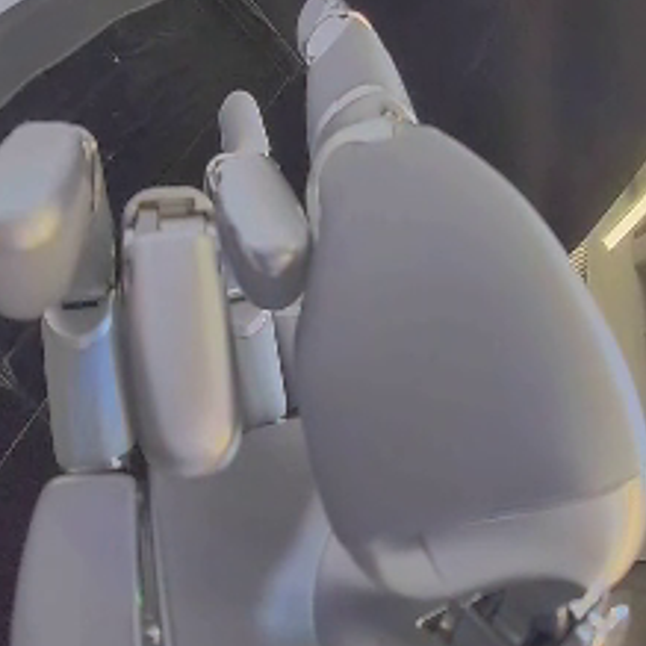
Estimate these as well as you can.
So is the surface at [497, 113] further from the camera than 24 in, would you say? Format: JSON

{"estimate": true}

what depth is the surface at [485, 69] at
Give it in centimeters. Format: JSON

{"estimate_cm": 91.1}

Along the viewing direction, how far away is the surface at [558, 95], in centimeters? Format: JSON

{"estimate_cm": 90.8}

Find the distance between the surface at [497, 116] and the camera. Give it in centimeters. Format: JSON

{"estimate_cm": 98.1}

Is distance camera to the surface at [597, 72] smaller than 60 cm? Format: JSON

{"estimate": false}

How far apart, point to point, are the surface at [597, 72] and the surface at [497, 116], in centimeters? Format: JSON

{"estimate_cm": 32.2}

